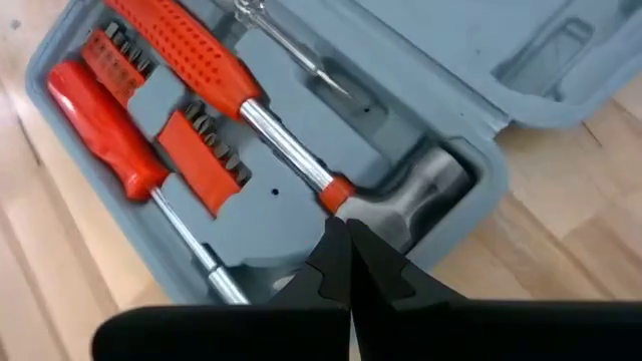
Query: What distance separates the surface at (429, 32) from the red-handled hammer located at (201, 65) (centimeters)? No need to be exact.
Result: Roughly 9 cm.
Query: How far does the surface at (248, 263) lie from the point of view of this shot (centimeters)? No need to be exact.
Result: Roughly 12 cm.
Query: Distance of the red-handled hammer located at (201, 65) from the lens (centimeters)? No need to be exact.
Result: Roughly 13 cm.
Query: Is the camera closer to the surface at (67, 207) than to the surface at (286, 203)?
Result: No.
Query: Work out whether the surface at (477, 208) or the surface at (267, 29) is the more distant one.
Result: The surface at (267, 29).
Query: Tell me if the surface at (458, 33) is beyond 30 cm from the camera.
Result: No.
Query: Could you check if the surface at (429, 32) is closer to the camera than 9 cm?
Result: No.
